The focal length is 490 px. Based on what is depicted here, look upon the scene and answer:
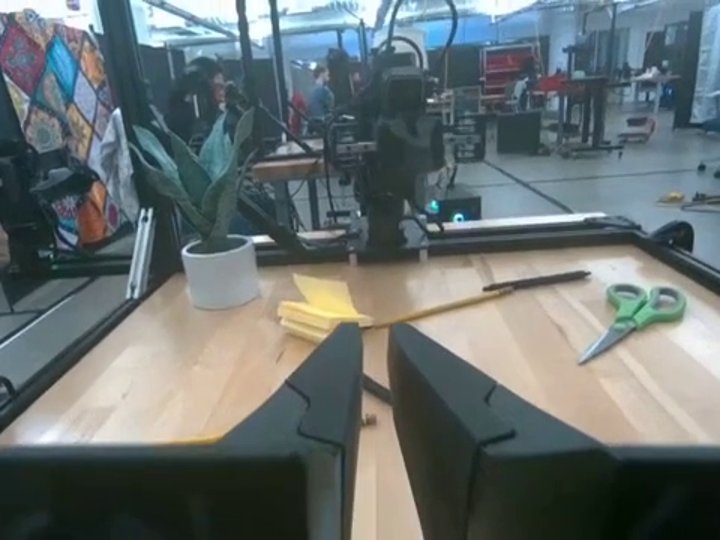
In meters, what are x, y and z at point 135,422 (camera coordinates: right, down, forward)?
(-0.193, 0.131, 0.409)

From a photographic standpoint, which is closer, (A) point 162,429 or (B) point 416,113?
(A) point 162,429

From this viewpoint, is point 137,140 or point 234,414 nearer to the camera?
point 234,414

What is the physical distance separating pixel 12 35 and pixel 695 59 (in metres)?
5.648

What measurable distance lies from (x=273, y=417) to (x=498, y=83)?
532.1cm

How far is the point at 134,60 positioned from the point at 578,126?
5.174 metres

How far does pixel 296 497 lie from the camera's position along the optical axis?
0.115 ft

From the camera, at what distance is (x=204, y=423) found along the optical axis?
401mm

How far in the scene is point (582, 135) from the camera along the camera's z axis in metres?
5.051

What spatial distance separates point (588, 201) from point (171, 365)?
391.3cm

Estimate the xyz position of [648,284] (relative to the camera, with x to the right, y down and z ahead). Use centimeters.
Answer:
(34.5, 1.7, 60.1)

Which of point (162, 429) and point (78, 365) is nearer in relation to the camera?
point (162, 429)

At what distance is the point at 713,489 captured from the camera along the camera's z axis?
1.43 inches

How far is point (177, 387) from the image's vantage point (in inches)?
17.96

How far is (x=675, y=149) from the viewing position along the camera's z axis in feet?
16.791

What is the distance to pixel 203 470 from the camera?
0.112ft

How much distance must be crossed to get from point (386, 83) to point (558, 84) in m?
5.019

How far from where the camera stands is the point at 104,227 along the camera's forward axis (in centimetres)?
363.0

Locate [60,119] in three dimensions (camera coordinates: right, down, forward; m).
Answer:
(-2.034, -1.023, 3.177)

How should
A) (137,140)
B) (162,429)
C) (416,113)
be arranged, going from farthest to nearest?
(137,140) → (416,113) → (162,429)

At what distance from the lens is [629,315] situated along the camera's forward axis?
1.690ft

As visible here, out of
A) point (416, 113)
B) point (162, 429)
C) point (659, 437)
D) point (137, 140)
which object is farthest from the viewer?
point (137, 140)

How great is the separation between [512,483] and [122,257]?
86.6 cm
